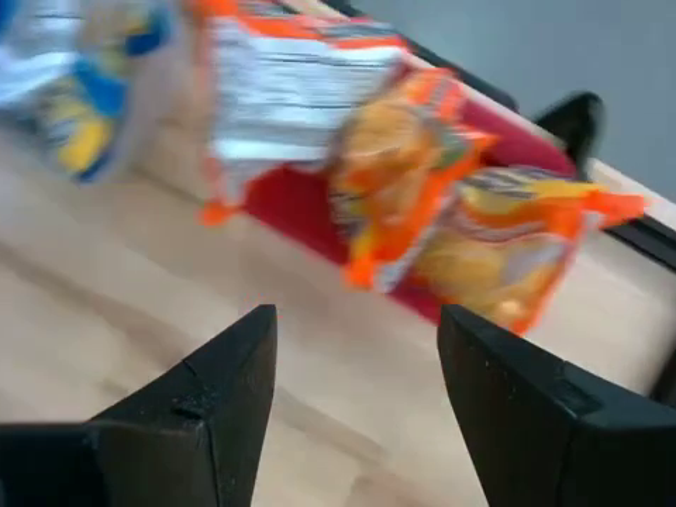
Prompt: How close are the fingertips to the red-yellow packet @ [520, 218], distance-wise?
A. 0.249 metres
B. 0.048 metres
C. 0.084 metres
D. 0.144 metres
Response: D.

